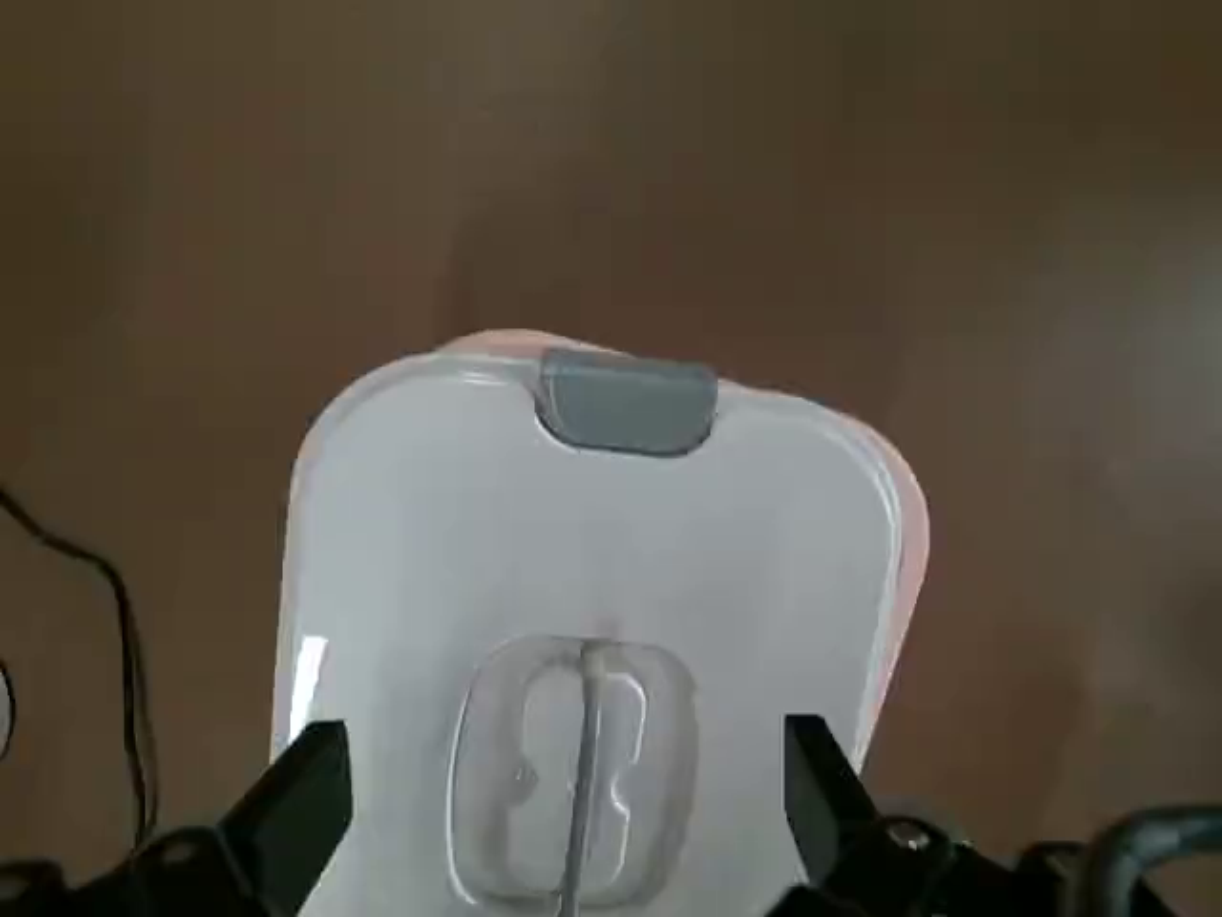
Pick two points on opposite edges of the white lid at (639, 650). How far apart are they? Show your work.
Actual size: about 24.7 cm
Edge pixels: (281, 627), (889, 666)
Size in the image = sqrt((889 - 281)^2 + (666 - 627)^2) = 609 px
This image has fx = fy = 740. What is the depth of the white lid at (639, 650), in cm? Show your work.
Distance from the camera = focal length * actual size / size in the image = 740 * 24.7 / 609 = 30.0 cm
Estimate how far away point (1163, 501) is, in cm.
48.2
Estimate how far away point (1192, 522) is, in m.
0.487
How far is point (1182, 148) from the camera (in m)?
0.440
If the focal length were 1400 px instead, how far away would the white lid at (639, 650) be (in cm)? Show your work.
Distance from the camera = focal length * actual size / size in the image = 1400 * 24.7 / 609 = 56.8 cm
